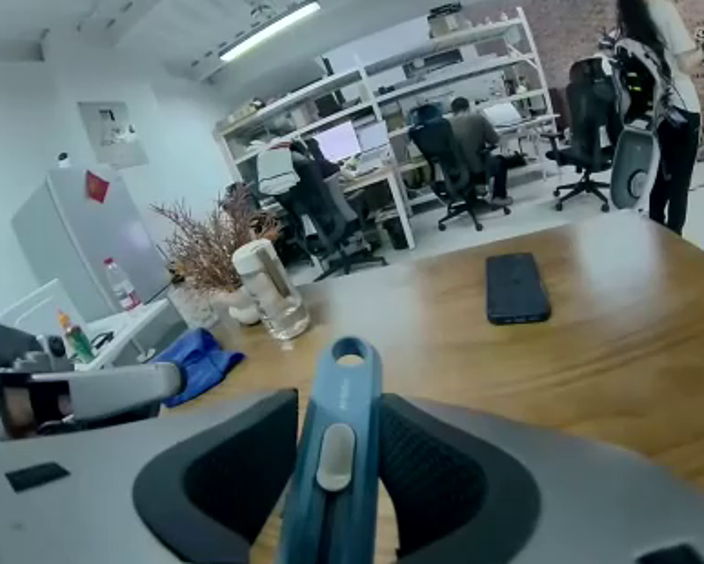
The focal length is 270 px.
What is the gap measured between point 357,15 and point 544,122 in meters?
2.524

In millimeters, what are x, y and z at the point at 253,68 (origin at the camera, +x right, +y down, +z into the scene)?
(-1294, -2795, 2890)

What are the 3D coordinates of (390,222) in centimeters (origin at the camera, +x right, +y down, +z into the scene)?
(35.1, -53.8, 245.7)

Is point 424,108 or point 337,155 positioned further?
point 337,155

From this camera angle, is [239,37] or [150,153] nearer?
[150,153]

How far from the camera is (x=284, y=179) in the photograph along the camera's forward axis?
5.450 feet

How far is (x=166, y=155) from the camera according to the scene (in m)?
2.047

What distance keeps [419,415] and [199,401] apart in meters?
0.402

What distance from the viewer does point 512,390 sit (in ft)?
0.736

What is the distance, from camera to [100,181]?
43.20 inches

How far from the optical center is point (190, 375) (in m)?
0.388

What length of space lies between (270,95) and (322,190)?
3.122 meters

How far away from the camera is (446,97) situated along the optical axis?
9.188ft

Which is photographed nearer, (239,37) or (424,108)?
(424,108)

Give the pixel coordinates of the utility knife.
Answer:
(326, 499)

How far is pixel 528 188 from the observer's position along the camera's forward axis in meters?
2.485

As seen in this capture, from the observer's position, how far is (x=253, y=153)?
3.085 metres

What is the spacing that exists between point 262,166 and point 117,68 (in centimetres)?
175.0
